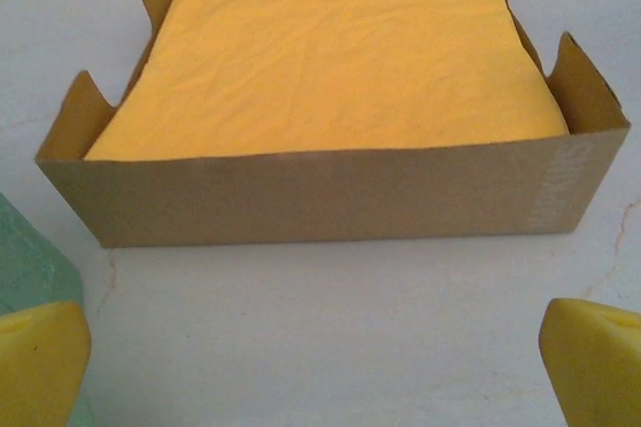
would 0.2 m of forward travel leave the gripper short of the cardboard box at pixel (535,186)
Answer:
nope
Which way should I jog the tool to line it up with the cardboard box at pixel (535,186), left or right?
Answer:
right
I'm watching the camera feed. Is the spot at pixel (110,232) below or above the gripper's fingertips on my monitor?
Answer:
above
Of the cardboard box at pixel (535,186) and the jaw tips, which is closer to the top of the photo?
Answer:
the cardboard box at pixel (535,186)
